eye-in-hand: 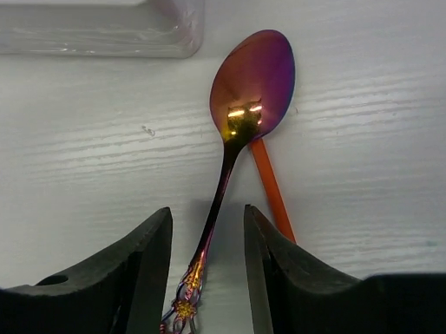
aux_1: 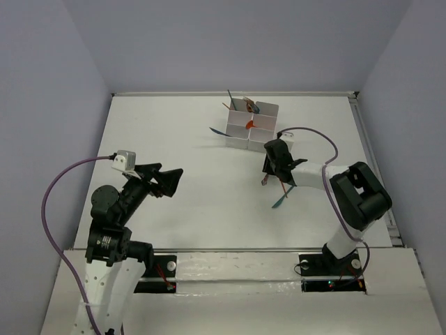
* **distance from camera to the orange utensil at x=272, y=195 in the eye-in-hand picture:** 160 millimetres
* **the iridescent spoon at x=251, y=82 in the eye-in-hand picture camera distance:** 151 millimetres
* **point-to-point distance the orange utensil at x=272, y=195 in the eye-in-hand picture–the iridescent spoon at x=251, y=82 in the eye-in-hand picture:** 52 millimetres
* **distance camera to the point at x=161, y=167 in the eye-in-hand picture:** 171 millimetres
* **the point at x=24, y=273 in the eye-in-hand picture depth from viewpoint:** 186 millimetres
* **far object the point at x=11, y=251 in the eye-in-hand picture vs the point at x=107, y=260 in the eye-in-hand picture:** the point at x=11, y=251 in the eye-in-hand picture
